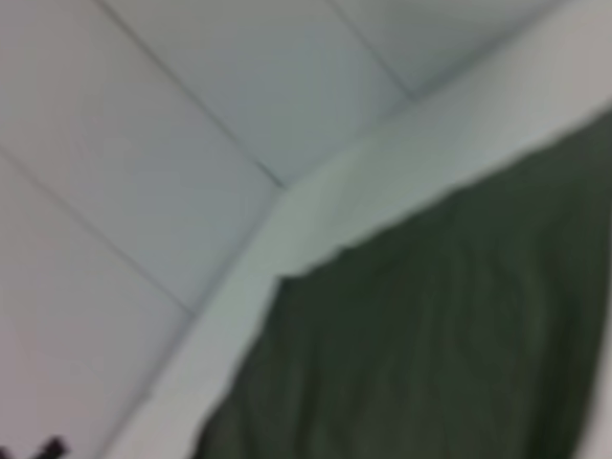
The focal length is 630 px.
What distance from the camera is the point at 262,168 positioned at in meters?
1.461

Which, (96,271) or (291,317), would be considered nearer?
(291,317)

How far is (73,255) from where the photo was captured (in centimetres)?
114.1

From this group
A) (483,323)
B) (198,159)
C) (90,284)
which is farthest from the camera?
(198,159)

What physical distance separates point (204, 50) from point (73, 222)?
1.426 feet

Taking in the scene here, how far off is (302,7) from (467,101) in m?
0.409

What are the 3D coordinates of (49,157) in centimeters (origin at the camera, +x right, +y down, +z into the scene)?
(-46.8, -13.2, 117.2)

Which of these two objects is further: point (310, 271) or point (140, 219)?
point (140, 219)

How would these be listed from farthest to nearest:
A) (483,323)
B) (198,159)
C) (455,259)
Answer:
(198,159)
(455,259)
(483,323)

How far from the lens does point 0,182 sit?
1.101 m

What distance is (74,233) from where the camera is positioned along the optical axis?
1.156 meters

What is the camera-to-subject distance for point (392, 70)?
1178 millimetres

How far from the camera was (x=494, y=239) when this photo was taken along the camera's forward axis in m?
0.569

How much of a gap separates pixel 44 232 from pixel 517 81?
2.665ft

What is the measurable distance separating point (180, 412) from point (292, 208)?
1.503ft

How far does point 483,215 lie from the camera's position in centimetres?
61.8

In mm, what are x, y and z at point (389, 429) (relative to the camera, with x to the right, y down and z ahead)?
(64, 153, 484)

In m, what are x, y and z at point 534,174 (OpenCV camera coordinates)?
(0.216, -0.053, 0.604)

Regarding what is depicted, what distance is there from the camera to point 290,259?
3.209 ft

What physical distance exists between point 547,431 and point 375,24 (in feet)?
2.937

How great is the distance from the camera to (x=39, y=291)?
1081 millimetres

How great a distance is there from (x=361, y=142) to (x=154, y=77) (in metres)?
0.502

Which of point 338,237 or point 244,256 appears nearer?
point 338,237
